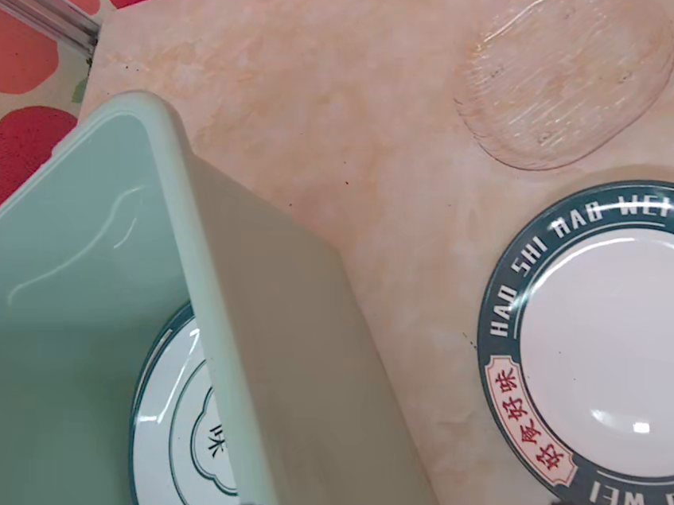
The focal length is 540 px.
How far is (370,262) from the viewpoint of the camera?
1.352 feet

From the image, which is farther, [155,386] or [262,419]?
[155,386]

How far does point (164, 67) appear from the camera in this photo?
614 millimetres

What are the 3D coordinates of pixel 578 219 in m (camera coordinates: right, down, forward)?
(0.154, -0.020, 0.321)

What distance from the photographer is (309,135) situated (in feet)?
1.559

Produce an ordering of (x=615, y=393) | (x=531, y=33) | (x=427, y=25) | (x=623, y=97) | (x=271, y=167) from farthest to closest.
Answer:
(x=271, y=167)
(x=427, y=25)
(x=531, y=33)
(x=623, y=97)
(x=615, y=393)

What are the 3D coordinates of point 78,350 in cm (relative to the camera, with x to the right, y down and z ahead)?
(-19.2, 6.8, 43.4)

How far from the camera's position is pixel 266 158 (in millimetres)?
497

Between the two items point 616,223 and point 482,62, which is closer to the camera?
point 616,223

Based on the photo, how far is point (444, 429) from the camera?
0.354 m

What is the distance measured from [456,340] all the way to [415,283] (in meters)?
0.050

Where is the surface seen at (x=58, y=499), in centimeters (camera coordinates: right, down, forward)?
(-18.3, 15.4, 39.1)

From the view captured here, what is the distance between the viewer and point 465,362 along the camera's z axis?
35.5 centimetres

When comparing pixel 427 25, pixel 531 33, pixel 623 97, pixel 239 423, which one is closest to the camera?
pixel 239 423

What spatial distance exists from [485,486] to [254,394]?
0.640 ft

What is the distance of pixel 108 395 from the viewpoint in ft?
1.489

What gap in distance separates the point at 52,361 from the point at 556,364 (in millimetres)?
358

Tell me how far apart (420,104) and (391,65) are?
0.161ft

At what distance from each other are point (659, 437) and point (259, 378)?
22.5 cm

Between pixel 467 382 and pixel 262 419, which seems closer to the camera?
pixel 262 419

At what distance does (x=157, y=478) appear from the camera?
42.1 cm

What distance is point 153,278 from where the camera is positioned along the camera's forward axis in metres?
0.408

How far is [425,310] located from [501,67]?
7.10 inches
